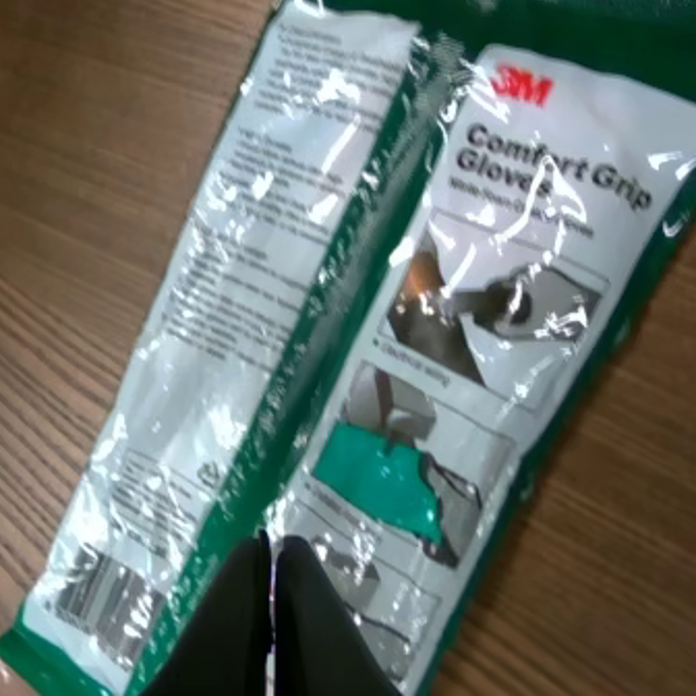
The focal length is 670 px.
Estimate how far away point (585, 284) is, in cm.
16.8
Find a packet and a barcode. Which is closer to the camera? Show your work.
Packet: at (496, 106), depth ≈ 17.9 cm
Barcode: at (108, 603), depth ≈ 22.7 cm
Comparison: 17.9 < 22.7
Closer to the camera: packet
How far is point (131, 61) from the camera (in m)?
0.25
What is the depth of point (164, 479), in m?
0.22
